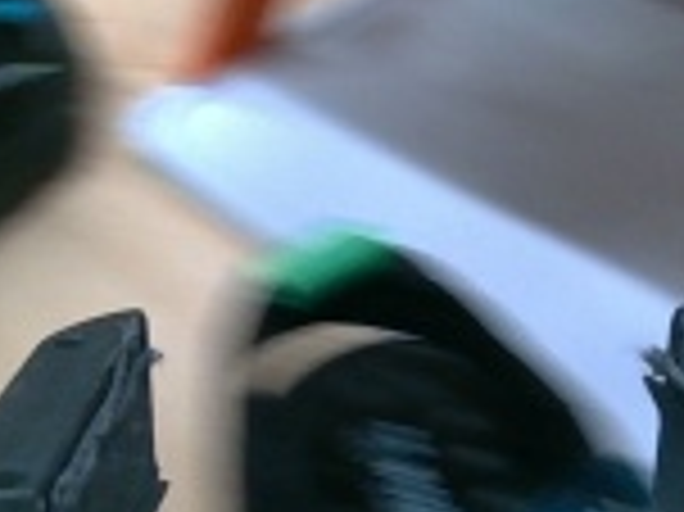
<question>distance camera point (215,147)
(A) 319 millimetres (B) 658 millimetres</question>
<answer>(A)</answer>
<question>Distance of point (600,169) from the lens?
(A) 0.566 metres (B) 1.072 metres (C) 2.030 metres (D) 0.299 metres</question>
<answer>(D)</answer>
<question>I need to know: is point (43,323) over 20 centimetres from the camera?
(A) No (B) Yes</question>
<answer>(B)</answer>
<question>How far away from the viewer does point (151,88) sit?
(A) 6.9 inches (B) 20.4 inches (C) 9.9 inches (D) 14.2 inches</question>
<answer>(D)</answer>
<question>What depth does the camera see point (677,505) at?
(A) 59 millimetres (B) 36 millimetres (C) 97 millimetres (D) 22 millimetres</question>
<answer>(C)</answer>
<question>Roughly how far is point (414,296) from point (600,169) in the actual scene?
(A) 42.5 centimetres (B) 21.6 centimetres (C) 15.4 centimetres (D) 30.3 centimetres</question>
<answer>(C)</answer>
